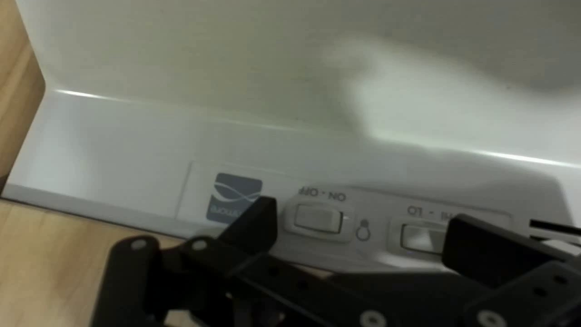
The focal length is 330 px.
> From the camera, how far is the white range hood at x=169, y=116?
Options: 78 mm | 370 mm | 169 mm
169 mm
